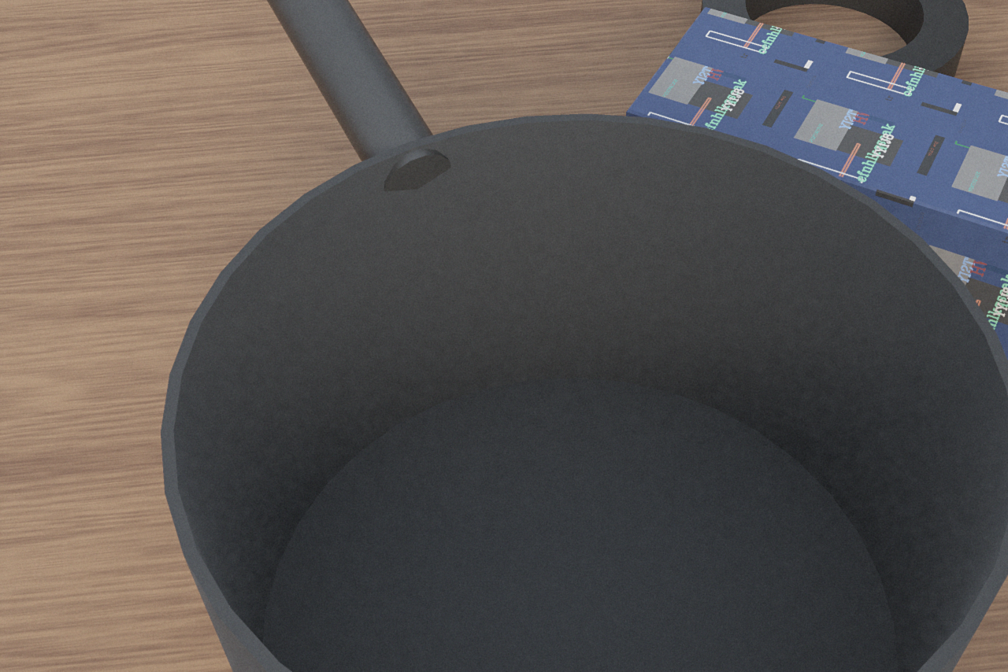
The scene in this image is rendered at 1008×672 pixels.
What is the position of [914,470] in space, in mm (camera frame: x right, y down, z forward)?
(115, 37, 363)

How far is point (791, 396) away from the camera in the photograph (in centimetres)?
41.2

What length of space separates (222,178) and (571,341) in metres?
0.178

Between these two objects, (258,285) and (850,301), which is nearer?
(258,285)

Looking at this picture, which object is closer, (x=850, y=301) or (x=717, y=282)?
(x=850, y=301)

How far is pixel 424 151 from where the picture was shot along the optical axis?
1.198 ft

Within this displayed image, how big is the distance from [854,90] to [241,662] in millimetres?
294

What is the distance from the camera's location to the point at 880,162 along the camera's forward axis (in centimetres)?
42.6

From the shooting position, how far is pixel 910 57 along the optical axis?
1.765ft

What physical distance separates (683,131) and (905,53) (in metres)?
0.216

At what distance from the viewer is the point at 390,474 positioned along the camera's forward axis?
1.398 feet

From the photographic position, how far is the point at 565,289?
1.379 ft

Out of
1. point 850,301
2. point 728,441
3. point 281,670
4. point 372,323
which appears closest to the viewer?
point 281,670

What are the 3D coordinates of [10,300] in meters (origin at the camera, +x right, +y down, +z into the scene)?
(-0.184, -0.013, 0.487)

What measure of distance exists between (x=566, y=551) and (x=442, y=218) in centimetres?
11.0

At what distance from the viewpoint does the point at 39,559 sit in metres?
0.411

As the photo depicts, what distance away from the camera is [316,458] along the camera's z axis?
411mm

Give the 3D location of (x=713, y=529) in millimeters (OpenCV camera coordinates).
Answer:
(66, 61, 410)

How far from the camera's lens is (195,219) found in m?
0.515

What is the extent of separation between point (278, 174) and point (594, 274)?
6.87 inches

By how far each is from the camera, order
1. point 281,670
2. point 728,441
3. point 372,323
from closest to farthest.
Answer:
1. point 281,670
2. point 372,323
3. point 728,441

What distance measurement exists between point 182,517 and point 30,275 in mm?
248

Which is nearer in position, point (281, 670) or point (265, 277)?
point (281, 670)
